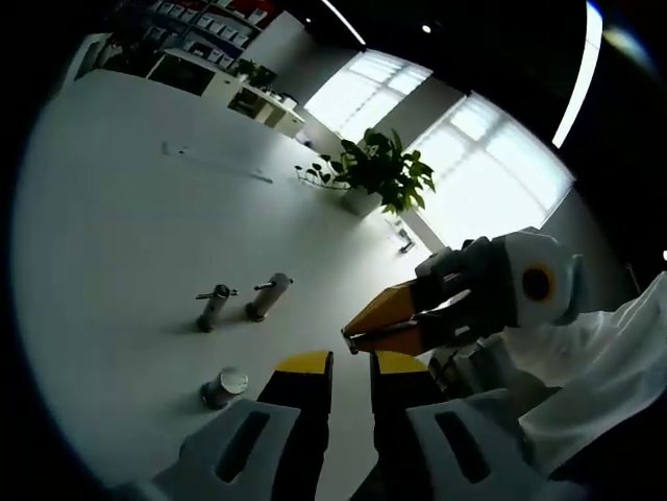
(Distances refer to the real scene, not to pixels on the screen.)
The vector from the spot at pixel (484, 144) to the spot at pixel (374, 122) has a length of 63.6 in.
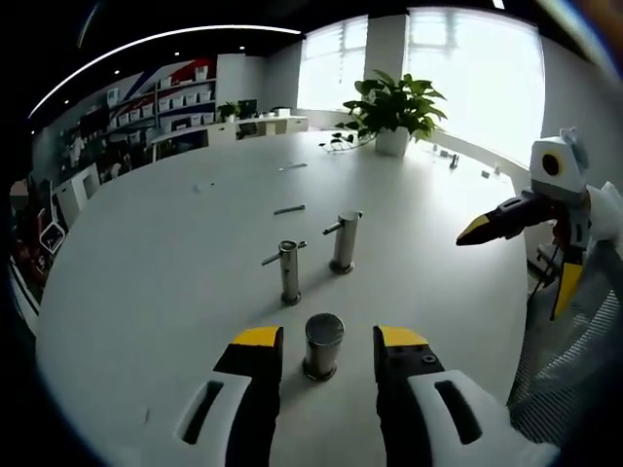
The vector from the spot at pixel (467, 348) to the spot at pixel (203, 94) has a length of 226.8 in.
